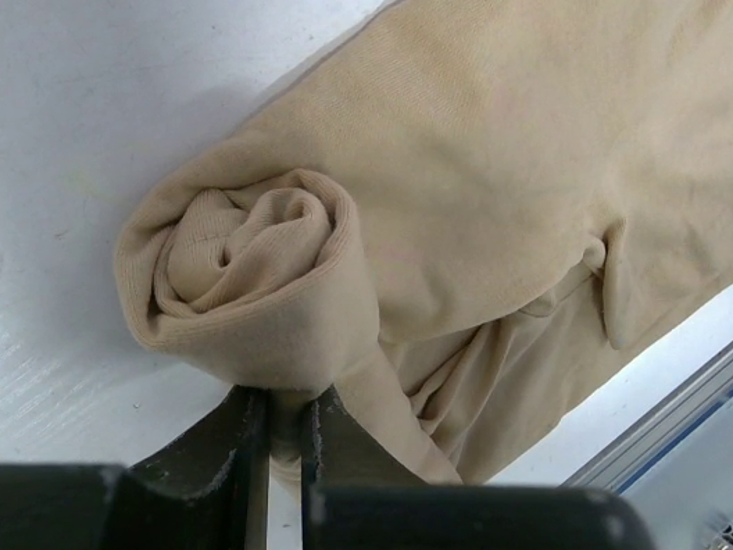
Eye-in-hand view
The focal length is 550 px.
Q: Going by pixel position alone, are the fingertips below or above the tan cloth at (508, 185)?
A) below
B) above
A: A) below
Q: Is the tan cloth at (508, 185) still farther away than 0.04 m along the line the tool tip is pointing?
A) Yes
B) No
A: A) Yes
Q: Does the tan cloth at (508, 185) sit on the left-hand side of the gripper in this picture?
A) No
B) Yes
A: A) No
